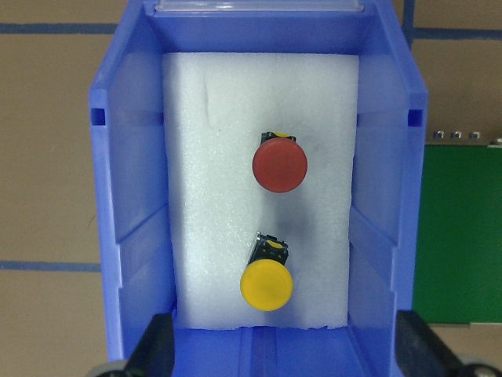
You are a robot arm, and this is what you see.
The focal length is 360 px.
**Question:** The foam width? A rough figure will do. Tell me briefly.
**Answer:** Width-wise, the foam comes in at 16 centimetres.

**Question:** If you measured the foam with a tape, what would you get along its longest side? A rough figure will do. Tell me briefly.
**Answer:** A ruler laid along the foam would read about 25 centimetres.

